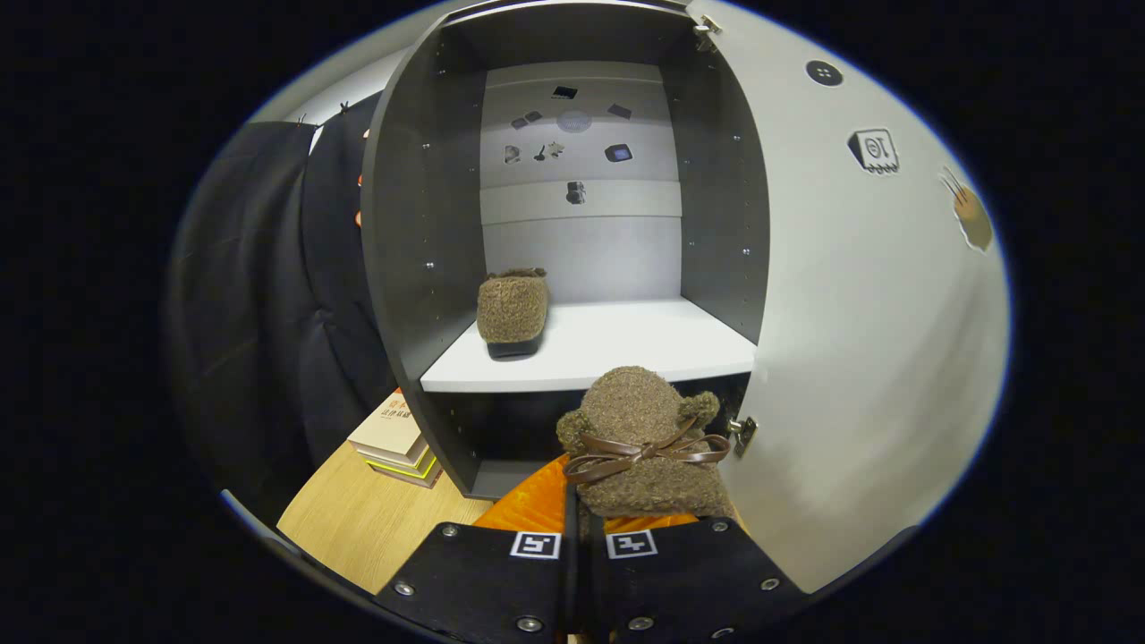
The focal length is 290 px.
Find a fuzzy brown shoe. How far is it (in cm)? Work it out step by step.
Pixel: (514, 292)
Opposite edges: (477, 313), (547, 313)
Size in pixels = 547 - 477 = 70 px
Actual size ≈ 7.0 cm
Distance from the camera = focal length × actual size / size in pixels = 290 × 7.0 / 70 = 29.0 cm
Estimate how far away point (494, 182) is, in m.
0.414
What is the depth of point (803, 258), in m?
0.170
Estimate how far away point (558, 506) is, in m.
0.092
